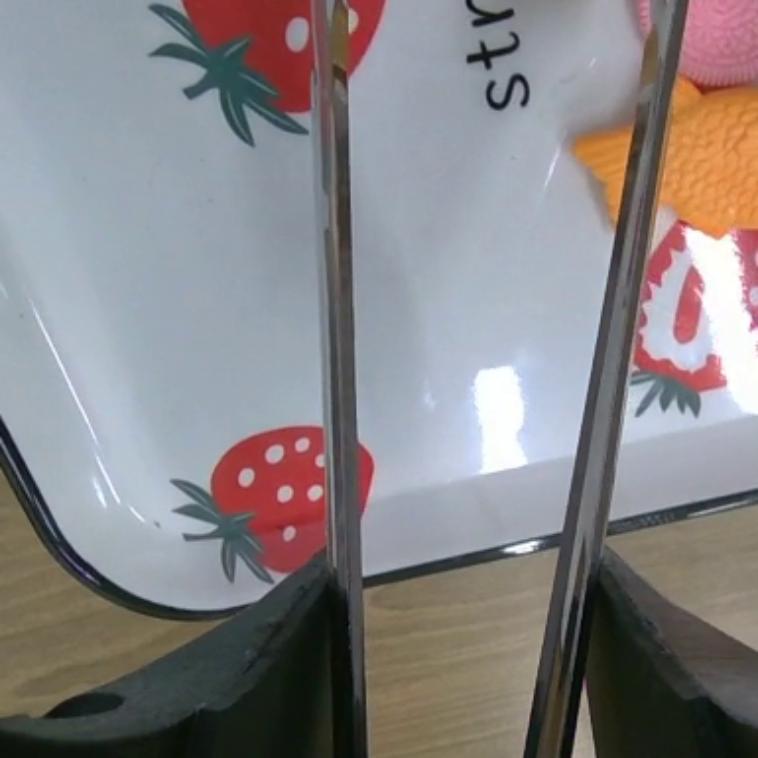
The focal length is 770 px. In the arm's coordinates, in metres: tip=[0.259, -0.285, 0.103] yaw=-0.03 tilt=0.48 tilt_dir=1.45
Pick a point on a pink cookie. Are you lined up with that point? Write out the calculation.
Pink cookie: pixel (739, 32)
Where the gripper would land: (454, 413)
Offset right in the image ≈ 0.070 m
Offset up in the image ≈ 0.099 m
Image right, in the arm's axes = (cos(yaw), sin(yaw)) = (cos(-0.03), sin(-0.03)) = (1.000, -0.030)
Image up, in the arm's axes = (-sin(yaw), cos(yaw)) = (0.030, 1.000)
Move = offset right × image right + offset up × image up = 0.070 × (1.000, -0.030) + 0.099 × (0.030, 1.000) = (0.073, 0.097) m
Goal = tip + move = (0.259, -0.285) + (0.073, 0.097) = (0.332, -0.188) m
Length of the move = √(0.073² + 0.097²) = 0.121 m
Lined up (within 0.02 m)? 0.121 ≥ 0.02, so no
